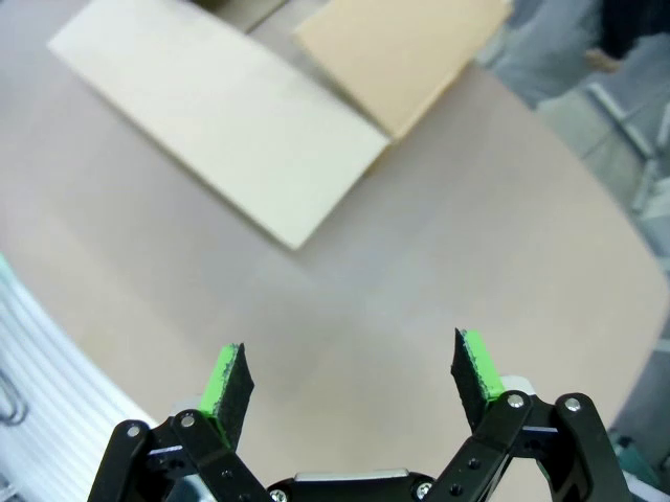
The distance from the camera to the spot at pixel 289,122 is 29 centimetres.
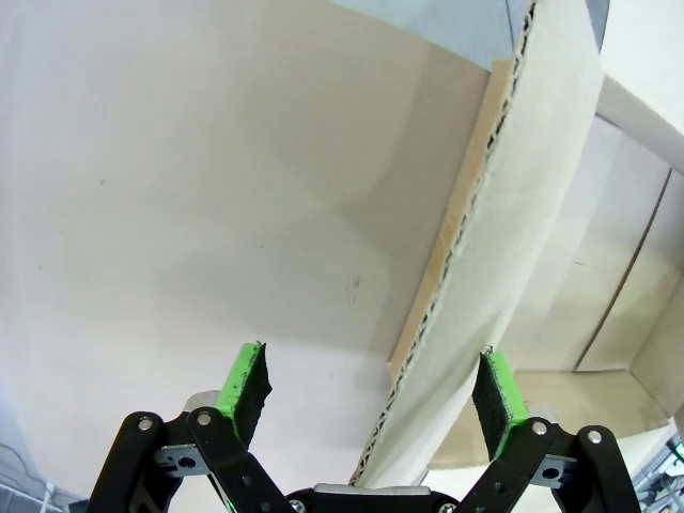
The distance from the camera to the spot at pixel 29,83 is 18 centimetres.
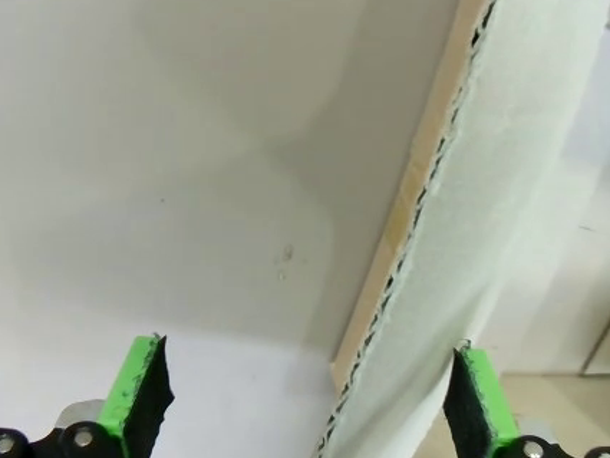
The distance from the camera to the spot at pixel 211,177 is 25 centimetres.
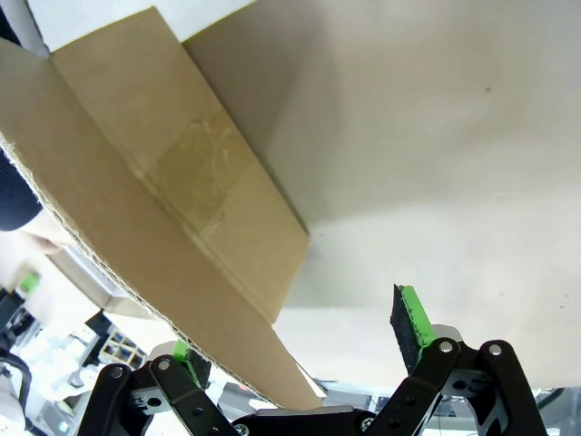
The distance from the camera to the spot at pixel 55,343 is 247 centimetres.
